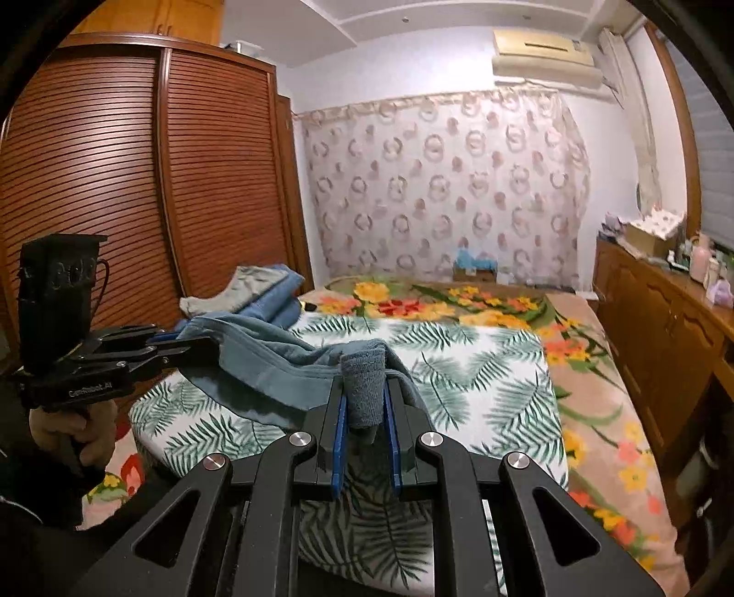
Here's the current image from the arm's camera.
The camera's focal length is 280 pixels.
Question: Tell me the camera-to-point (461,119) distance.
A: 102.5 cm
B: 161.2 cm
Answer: B

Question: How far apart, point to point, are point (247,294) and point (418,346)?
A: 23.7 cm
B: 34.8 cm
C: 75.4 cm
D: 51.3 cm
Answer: B

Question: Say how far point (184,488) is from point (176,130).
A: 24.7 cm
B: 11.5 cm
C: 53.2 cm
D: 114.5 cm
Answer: D

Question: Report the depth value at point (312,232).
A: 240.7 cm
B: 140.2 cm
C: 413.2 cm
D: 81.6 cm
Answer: A

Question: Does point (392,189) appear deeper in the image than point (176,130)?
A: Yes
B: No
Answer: A

